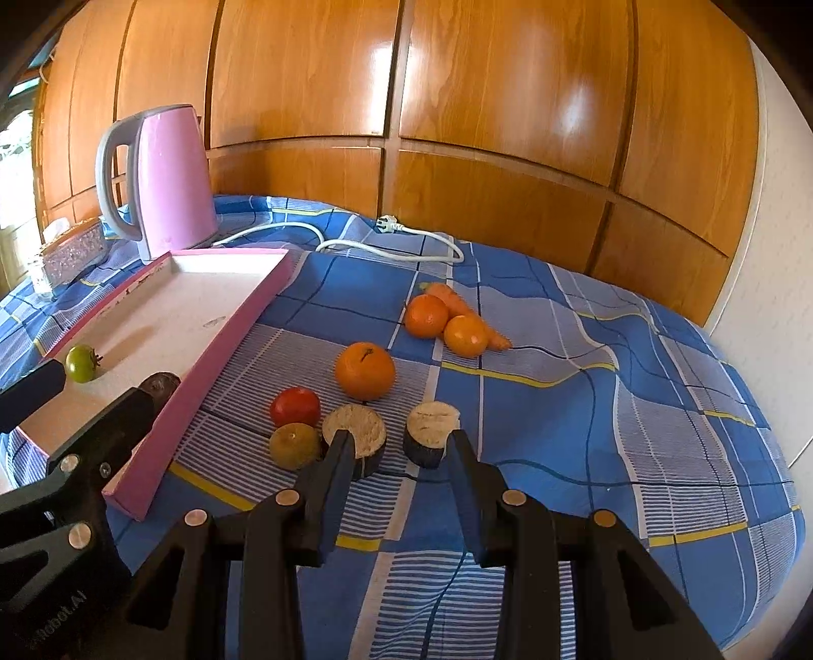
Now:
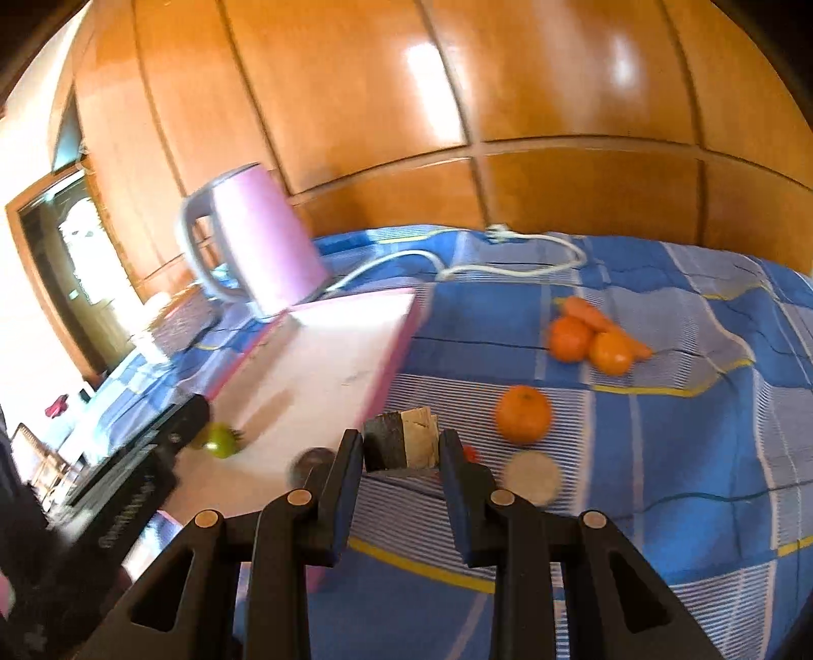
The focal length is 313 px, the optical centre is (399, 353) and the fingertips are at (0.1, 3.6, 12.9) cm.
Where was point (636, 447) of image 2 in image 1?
[478, 421]
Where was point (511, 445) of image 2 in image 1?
[349, 399]
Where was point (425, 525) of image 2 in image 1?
[252, 462]
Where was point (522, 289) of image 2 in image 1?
[393, 271]
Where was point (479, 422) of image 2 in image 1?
[324, 375]
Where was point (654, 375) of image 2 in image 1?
[508, 364]
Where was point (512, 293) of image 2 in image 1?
[383, 273]
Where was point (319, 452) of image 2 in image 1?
[165, 376]
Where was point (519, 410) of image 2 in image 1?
[358, 366]
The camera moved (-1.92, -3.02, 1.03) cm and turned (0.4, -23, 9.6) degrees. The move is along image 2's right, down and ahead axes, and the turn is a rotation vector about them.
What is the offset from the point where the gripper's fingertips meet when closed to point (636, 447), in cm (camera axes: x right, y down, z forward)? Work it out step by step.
In image 1: (478, 421)
Lens distortion: too large to triangulate
Depth by eye ≈ 15.4 cm
Right of the camera ≈ 15.5 cm
Down from the camera ≈ 6.1 cm
From the fingertips = (right, down, depth) − fingertips = (15.5, 6.1, 15.4) − (0.1, 3.6, 12.9) = (15.4, 2.5, 2.5) cm
Between the fingers? no
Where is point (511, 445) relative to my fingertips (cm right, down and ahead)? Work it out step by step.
In image 1: (349, 399)
Lens distortion: too large to triangulate
Depth by eye ≈ 19.2 cm
Right of the camera ≈ 7.4 cm
Down from the camera ≈ 6.1 cm
From the fingertips = (right, down, depth) − fingertips = (7.4, 6.1, 19.2) − (0.1, 3.6, 12.9) = (7.3, 2.5, 6.3) cm
Between the fingers? no
